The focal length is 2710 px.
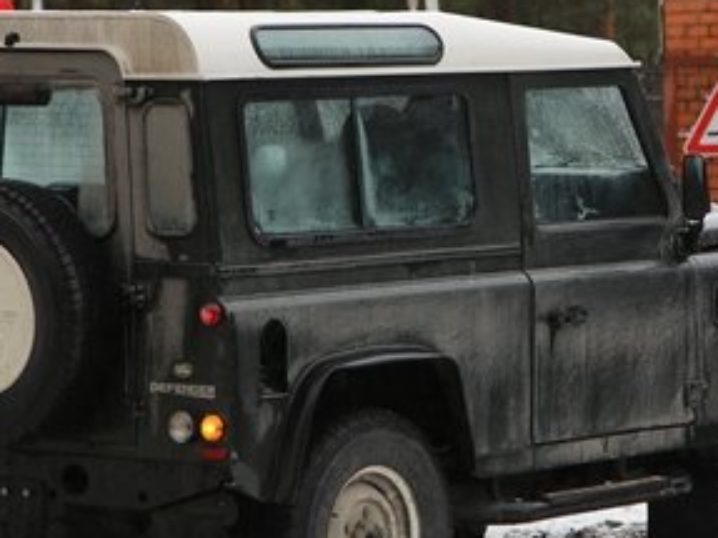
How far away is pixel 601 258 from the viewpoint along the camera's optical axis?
881cm

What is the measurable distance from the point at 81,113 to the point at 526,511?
1.88 meters

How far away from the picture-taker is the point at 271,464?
7560mm

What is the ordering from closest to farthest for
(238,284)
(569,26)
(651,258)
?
(238,284)
(651,258)
(569,26)

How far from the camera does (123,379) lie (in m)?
7.65

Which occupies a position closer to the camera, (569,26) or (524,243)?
(524,243)

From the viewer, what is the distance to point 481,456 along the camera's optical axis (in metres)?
8.28

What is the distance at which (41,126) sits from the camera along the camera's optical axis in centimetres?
795

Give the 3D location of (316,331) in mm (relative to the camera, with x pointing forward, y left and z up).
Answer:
(7681, 120, -176)

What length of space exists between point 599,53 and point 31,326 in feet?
7.84

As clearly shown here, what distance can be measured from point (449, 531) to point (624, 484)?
95cm

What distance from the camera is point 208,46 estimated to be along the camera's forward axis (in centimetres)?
763

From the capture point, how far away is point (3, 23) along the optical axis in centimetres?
799

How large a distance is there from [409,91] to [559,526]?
311 cm

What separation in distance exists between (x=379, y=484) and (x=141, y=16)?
5.06 feet

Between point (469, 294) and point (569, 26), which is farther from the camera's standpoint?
point (569, 26)

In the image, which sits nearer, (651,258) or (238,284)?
(238,284)

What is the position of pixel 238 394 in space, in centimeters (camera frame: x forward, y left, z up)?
(747, 33, -34)

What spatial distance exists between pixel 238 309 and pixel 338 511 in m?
0.72

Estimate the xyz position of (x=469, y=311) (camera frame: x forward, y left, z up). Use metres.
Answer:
(8.21, -0.33, -0.13)

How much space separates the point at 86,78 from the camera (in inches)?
307

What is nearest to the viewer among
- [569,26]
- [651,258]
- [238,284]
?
[238,284]

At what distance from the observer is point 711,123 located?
15.2 metres
